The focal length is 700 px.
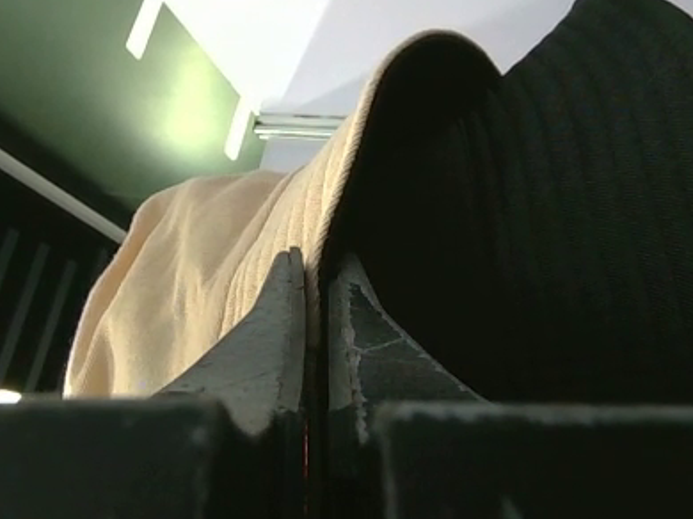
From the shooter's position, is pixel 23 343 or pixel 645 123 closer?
pixel 645 123

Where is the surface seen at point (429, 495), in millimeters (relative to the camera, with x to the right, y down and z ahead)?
(4, 11, 33)

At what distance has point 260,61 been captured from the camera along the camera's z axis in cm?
96.1

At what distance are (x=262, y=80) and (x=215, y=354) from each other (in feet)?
3.184

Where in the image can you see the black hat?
(562,231)

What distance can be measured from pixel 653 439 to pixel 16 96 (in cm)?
178.1

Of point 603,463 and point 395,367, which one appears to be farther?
point 395,367

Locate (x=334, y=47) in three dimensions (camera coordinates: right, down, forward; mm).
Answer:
(-15, -277, 884)

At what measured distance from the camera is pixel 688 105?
0.476ft

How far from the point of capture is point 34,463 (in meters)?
0.033

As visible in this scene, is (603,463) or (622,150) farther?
(622,150)

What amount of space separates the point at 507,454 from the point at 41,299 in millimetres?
2367

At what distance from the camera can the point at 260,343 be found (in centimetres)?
9.5

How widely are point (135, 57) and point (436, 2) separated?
2.418 feet

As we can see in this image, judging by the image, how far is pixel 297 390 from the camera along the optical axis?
0.082 m

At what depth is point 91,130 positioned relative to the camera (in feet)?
5.565

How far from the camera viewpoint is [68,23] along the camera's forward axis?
1207 mm

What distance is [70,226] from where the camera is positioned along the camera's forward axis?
224.1 cm
